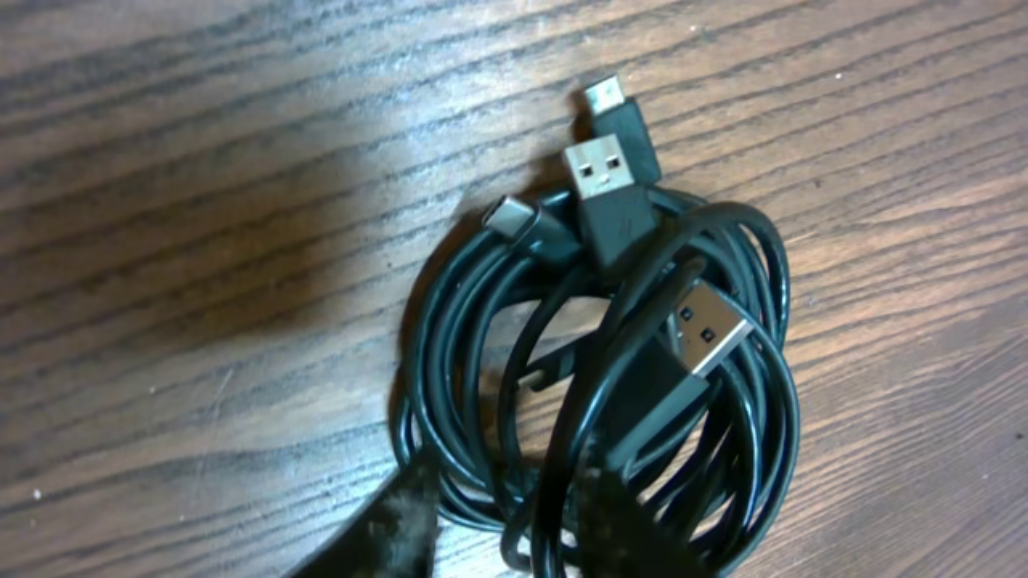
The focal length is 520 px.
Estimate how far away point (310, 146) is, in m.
0.107
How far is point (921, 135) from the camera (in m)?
0.171
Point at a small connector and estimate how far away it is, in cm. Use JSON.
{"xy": [522, 222], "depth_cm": 11.6}
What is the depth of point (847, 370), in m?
0.186
